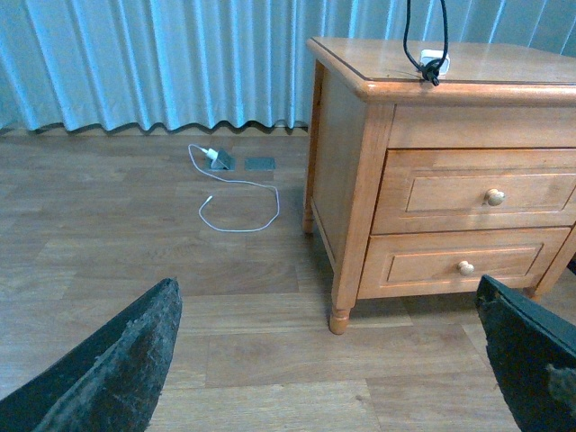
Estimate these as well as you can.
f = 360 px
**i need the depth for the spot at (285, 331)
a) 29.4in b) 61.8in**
a

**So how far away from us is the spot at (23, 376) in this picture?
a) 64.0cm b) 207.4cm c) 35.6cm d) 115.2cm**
a

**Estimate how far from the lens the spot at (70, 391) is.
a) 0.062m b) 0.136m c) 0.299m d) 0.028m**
a

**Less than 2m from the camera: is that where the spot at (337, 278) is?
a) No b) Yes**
b

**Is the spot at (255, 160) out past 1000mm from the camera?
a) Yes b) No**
a

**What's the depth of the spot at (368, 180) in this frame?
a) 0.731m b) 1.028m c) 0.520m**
c

